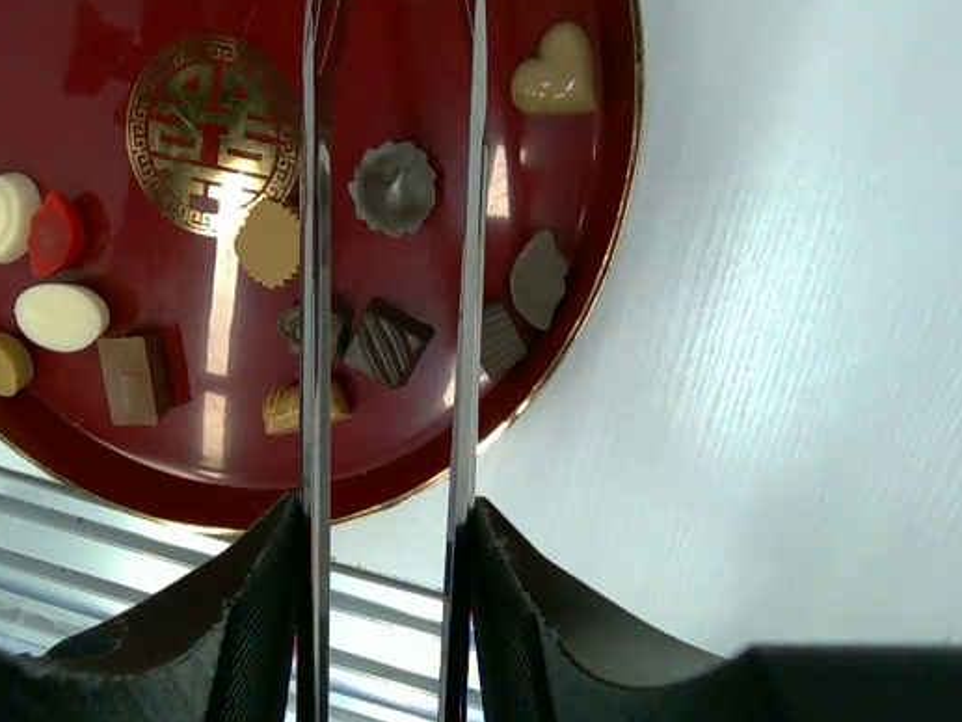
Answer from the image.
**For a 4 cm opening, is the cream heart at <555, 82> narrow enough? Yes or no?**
Yes

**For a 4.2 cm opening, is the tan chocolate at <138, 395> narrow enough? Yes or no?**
Yes

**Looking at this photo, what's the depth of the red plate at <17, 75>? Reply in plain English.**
The estimated depth of the red plate at <17, 75> from the camera is 27.7 cm.

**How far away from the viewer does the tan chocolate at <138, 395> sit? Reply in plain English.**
The z-distance from the camera to the tan chocolate at <138, 395> is 29.0 cm.

